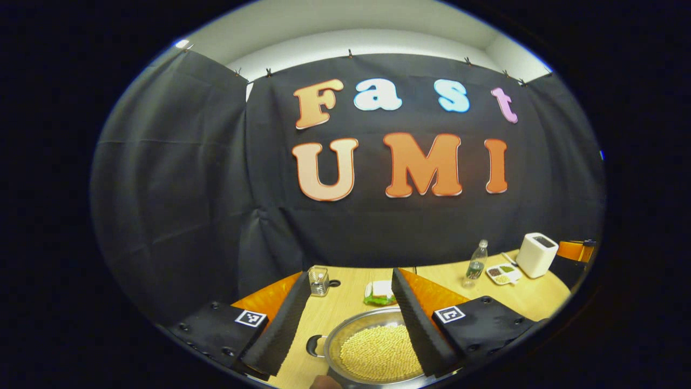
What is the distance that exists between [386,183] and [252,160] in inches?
25.73

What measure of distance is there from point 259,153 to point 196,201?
0.400 m

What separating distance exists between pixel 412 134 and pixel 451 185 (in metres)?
0.260

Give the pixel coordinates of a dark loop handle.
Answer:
(313, 344)

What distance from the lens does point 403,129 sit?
574 millimetres

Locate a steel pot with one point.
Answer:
(336, 339)

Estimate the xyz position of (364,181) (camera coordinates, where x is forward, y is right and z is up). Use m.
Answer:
(0.644, 0.077, 0.061)

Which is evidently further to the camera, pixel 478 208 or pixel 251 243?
pixel 251 243

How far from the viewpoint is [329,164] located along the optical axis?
26.37 inches

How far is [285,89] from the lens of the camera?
0.655m

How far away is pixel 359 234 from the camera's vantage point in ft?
2.251

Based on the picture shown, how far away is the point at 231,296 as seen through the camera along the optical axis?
51.6 cm

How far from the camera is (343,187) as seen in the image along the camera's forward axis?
0.672 meters

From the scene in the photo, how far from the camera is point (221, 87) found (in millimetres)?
548

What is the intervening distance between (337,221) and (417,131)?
20.22 inches

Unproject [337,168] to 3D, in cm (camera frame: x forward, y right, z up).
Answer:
(66.5, -2.5, 12.1)

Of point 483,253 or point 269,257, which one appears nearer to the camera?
point 483,253

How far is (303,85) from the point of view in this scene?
629 mm

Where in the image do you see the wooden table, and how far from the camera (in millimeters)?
[345,302], 424 millimeters

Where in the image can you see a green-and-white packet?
(380, 292)

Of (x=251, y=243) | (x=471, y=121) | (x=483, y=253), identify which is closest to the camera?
(x=483, y=253)

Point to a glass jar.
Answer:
(319, 281)
